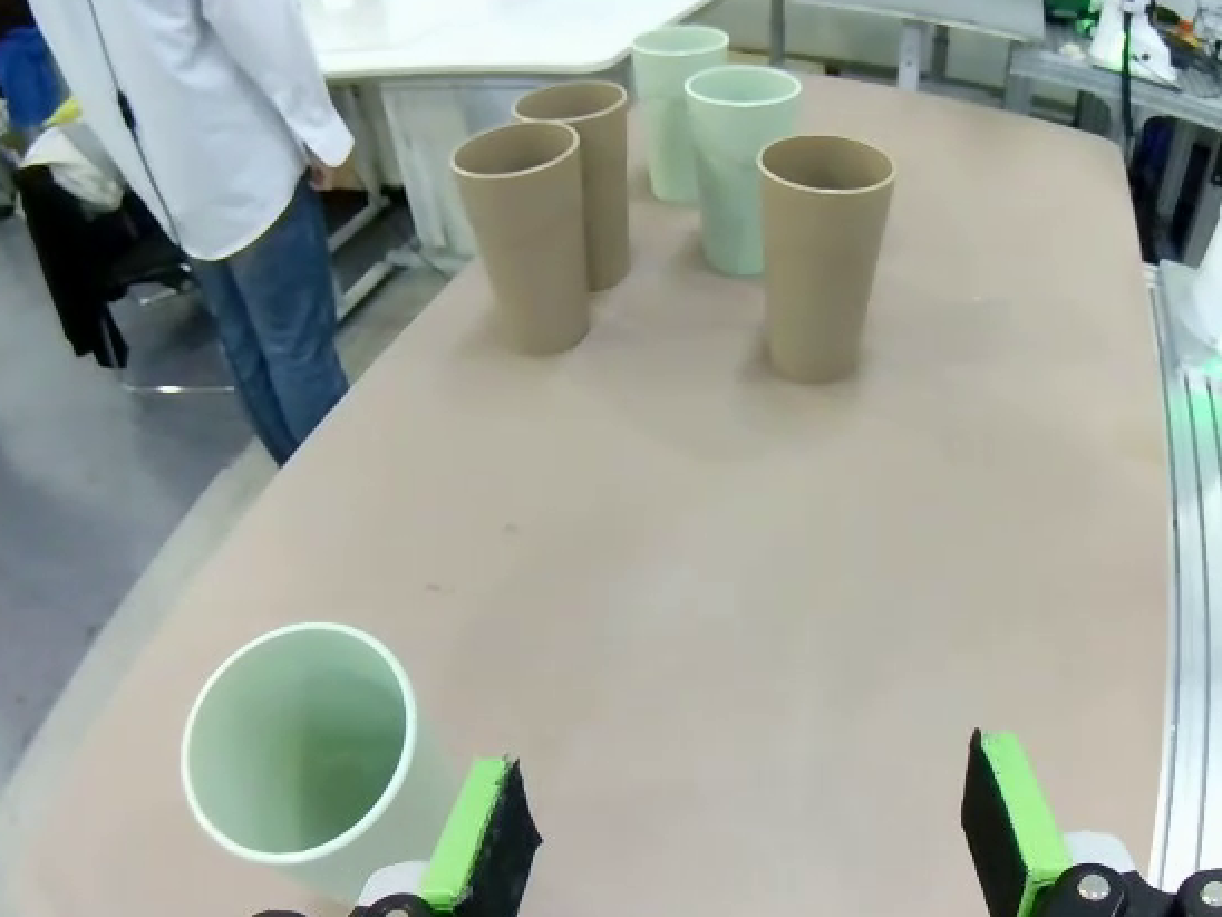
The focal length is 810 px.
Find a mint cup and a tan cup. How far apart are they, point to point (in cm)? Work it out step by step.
Mint cup: pixel (743, 108), depth ≈ 52.7 cm
Tan cup: pixel (819, 297), depth ≈ 50.5 cm
Difference across the image ≈ 15.8 cm
Depth difference = 52.7 - 50.5 = 2.2 cm
Total distance = sqrt(difference across the image^2 + depth difference^2) = sqrt(15.8^2 + 2.2^2) = 16.0 cm
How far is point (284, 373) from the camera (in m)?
1.31
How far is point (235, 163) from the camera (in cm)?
95.7
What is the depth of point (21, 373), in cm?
218.6
